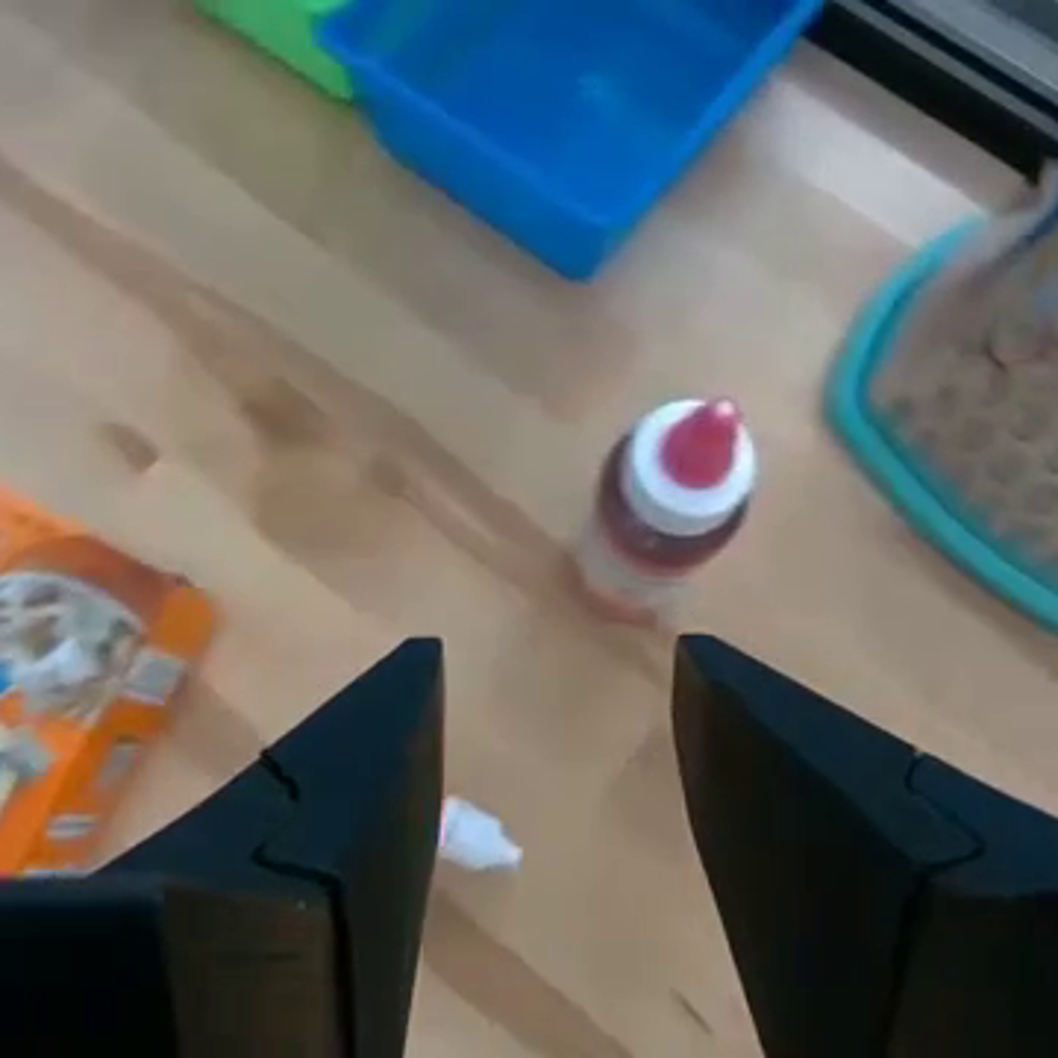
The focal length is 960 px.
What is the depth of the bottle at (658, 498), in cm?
21.6
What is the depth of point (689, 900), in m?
0.266
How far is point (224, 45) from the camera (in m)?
0.351
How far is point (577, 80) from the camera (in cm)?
34.5
